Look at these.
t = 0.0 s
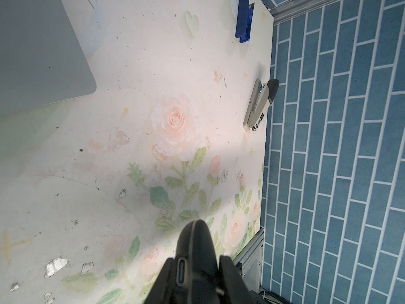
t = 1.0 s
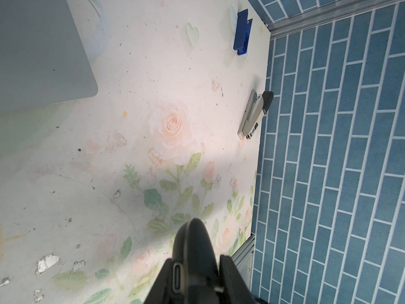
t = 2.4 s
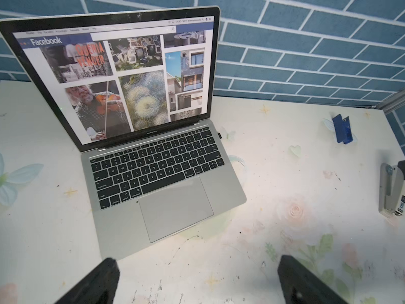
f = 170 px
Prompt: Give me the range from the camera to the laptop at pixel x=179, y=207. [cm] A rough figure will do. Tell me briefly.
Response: The depth is 35 centimeters.

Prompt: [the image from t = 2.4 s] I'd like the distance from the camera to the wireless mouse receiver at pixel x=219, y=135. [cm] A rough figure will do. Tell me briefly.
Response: 44 centimeters.

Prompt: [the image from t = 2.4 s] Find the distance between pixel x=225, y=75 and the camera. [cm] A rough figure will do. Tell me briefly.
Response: It's about 45 centimeters away.

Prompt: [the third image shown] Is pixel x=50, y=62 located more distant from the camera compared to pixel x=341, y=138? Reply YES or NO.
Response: NO.

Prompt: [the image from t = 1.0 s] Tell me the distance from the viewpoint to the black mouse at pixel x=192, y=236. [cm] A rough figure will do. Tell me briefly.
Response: Close to 8 centimeters.

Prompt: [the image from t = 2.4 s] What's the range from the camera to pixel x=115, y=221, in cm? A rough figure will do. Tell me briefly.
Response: I'd say 32 centimeters.

